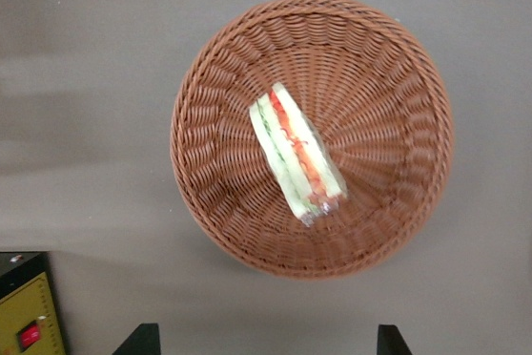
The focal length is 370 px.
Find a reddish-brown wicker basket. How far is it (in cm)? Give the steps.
Pixel: (392, 101)
Edge pixels: (170, 136), (452, 136)
Size in the image = 452 − 170 = 282 px
True size ≈ 28.9 cm
Distance = focal length × true size / size in the image = 370 × 28.9 / 282 = 37.9 cm
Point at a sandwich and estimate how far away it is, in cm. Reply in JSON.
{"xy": [296, 154], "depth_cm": 34.3}
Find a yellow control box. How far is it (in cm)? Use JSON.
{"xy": [25, 340], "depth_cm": 43.9}
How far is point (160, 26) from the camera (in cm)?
40.4
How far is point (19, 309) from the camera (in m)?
0.431
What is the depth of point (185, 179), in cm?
39.4
